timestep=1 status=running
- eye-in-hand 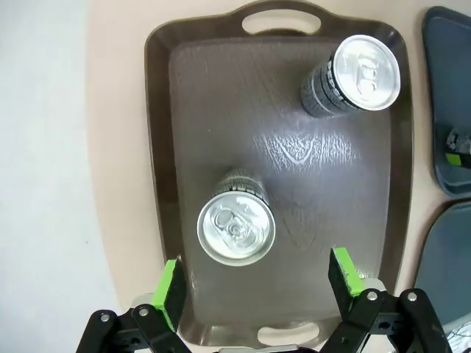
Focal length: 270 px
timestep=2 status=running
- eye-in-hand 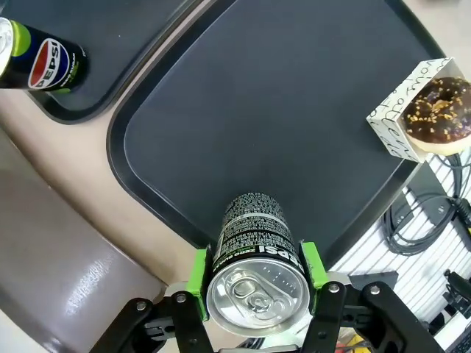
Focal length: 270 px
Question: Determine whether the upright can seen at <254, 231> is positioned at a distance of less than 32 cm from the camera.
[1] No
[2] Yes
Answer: [2] Yes

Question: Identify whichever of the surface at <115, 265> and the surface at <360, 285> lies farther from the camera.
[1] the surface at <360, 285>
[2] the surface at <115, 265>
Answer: [1] the surface at <360, 285>

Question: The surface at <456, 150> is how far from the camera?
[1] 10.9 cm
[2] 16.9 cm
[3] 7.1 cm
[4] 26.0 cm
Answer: [2] 16.9 cm

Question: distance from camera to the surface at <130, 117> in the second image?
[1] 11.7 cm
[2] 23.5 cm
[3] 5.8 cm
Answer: [2] 23.5 cm

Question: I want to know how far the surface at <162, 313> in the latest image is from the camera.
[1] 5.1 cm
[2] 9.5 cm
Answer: [2] 9.5 cm

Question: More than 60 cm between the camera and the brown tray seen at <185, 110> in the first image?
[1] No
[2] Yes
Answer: [1] No

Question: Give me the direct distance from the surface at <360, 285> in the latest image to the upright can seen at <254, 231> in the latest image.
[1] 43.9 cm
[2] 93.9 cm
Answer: [1] 43.9 cm

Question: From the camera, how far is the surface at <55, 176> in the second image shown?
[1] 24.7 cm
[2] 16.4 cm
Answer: [1] 24.7 cm

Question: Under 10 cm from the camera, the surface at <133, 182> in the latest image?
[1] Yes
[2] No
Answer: [2] No

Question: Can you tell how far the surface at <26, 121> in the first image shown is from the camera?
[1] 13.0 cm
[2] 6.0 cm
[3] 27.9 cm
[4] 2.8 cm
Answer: [3] 27.9 cm

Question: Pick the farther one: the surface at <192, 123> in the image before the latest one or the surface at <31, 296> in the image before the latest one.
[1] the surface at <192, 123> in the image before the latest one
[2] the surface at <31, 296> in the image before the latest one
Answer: [2] the surface at <31, 296> in the image before the latest one

